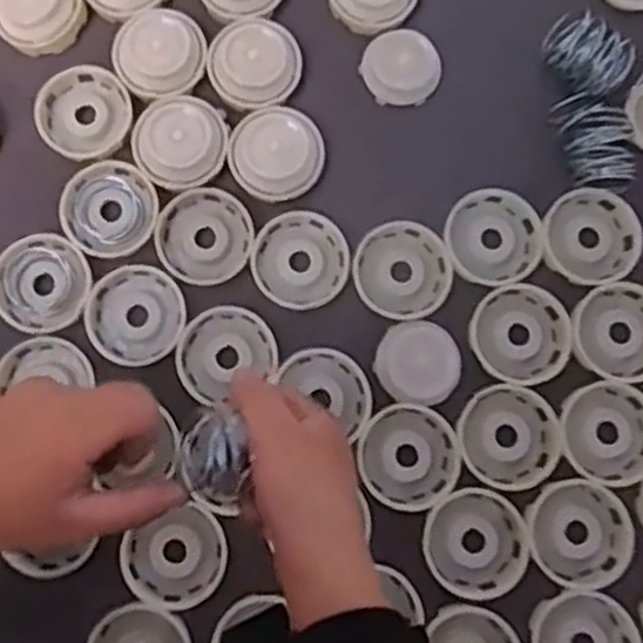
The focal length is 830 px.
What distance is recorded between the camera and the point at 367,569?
1.180 ft

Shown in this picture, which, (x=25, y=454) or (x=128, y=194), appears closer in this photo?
(x=25, y=454)

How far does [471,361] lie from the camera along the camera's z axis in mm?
528

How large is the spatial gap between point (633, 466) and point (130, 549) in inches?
12.13

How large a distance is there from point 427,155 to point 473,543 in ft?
0.80

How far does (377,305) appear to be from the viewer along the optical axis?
52.8cm

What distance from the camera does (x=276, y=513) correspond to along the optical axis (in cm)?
36.9

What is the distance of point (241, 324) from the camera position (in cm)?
53.2

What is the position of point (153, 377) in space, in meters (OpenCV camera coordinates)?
(-0.106, 0.034, 0.518)

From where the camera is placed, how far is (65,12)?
20.23 inches

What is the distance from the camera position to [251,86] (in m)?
0.52

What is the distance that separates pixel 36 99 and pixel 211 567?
31.2 cm

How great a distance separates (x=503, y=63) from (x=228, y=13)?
187mm

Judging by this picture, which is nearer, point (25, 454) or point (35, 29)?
point (25, 454)

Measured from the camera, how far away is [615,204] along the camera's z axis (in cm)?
54.4

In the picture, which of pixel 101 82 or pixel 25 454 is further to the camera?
pixel 101 82

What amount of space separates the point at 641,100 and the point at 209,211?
293mm

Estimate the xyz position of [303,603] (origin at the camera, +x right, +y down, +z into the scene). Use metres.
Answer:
(-0.008, 0.114, 0.353)

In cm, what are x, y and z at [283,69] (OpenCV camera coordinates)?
(-2.4, -16.1, 51.4)

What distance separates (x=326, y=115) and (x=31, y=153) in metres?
0.20

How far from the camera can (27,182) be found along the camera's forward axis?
20.57 inches
